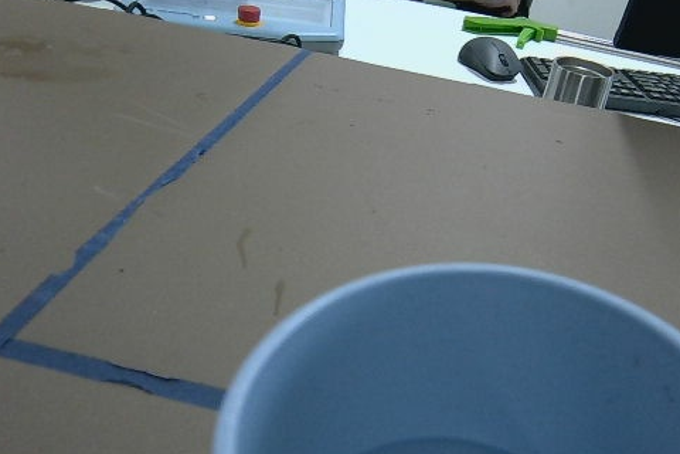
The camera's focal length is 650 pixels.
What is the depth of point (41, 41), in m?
0.513
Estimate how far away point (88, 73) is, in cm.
47.5
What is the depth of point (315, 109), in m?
0.480
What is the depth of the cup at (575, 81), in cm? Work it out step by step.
Actual size ≈ 5.5 cm
Edge pixels: (550, 75), (610, 90)
Size in the image = √((610 − 550)² + (90 − 75)²) = 62 px
Distance = focal length × actual size / size in the image = 650 × 5.5 / 62 = 57.7 cm
